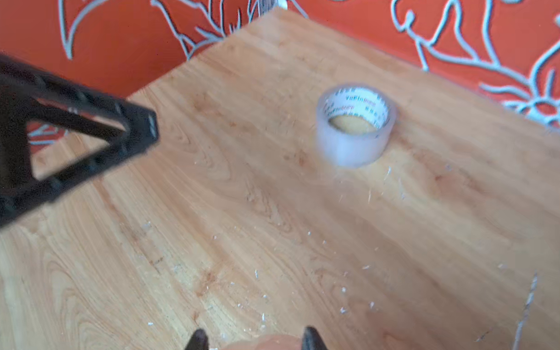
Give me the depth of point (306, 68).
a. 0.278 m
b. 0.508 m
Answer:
b
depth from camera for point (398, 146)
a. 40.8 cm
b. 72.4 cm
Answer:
a
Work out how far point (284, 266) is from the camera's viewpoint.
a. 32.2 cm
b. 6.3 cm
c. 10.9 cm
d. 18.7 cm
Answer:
a
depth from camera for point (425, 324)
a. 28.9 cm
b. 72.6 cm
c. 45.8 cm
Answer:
a
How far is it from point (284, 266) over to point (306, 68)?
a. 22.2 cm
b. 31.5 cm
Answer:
b
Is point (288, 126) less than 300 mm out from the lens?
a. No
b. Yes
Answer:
a
